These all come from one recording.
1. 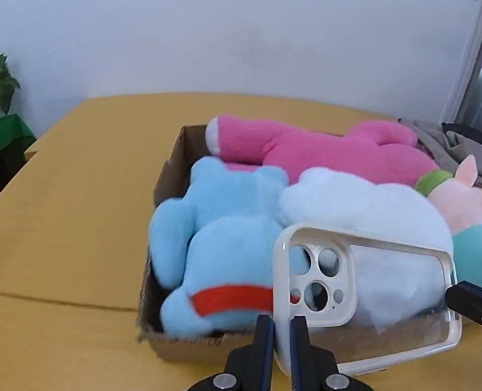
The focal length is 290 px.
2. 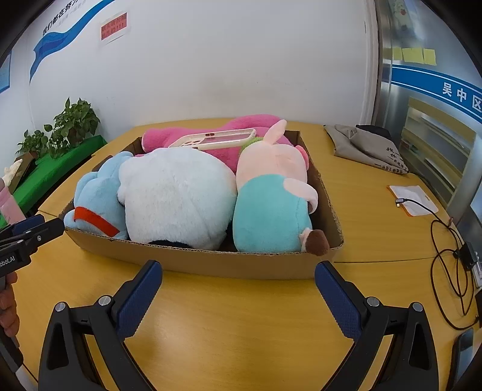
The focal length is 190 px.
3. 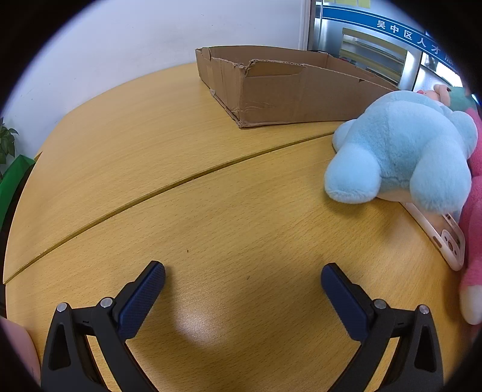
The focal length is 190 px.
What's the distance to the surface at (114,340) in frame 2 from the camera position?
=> About 0.042 metres.
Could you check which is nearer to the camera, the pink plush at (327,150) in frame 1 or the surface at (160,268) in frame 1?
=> The surface at (160,268) in frame 1.
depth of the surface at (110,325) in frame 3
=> About 0.046 metres.
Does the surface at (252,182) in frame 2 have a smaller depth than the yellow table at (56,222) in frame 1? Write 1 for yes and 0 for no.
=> 1
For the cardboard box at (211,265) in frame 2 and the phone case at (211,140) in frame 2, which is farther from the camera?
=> The phone case.
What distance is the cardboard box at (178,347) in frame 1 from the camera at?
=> About 0.213 metres.
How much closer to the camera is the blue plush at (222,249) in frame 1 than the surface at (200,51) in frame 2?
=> 0.405 metres.
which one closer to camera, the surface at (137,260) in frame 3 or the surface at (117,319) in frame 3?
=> The surface at (117,319) in frame 3.
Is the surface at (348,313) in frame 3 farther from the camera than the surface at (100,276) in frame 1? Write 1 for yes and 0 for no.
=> 0
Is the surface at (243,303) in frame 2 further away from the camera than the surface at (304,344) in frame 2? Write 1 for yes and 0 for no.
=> 1
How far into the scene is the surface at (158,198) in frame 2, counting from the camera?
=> About 0.195 metres.
